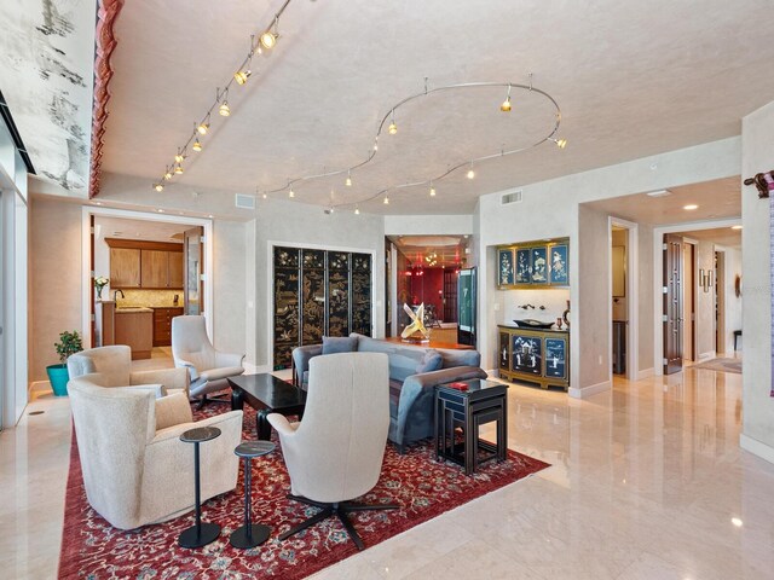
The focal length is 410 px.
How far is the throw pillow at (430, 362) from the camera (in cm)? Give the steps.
Endpoints: (420, 361), (443, 361)
Physical span ≈ 21.8 cm
Span in the image = 443 - 420 = 23 px
Depth = focal length * physical span / span in the image = 410 * 21.8 / 23 = 388.6 cm
